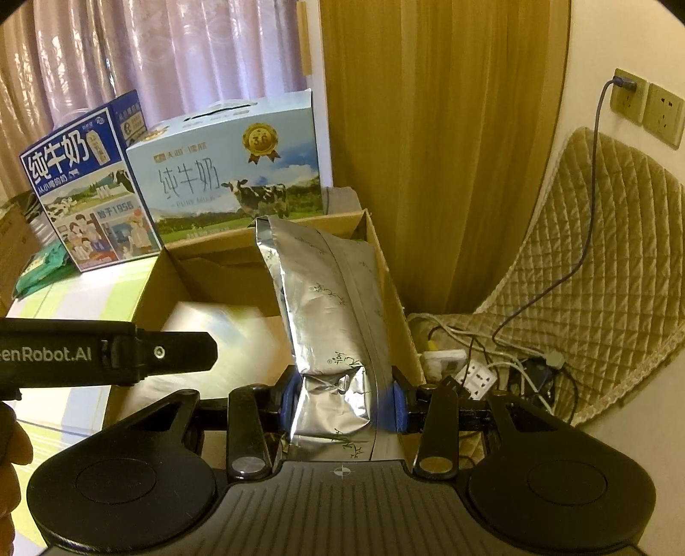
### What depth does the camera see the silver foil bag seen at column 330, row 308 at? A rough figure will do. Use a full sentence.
The z-distance from the camera to the silver foil bag seen at column 330, row 308 is 113 mm.

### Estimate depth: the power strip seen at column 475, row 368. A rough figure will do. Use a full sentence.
The power strip seen at column 475, row 368 has a depth from the camera of 628 mm.

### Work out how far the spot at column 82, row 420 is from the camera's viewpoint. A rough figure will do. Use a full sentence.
The distance from the camera to the spot at column 82, row 420 is 287 mm.

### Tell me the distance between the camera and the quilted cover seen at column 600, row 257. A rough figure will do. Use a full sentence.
Along the camera's viewing axis, the quilted cover seen at column 600, row 257 is 427 mm out.

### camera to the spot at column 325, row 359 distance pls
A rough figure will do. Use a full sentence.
In camera coordinates, the spot at column 325, row 359 has a depth of 102 mm.

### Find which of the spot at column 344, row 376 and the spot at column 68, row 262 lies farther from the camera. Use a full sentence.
Between the spot at column 344, row 376 and the spot at column 68, row 262, the more distant from the lens is the spot at column 68, row 262.

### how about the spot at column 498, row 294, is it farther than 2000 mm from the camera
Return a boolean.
False

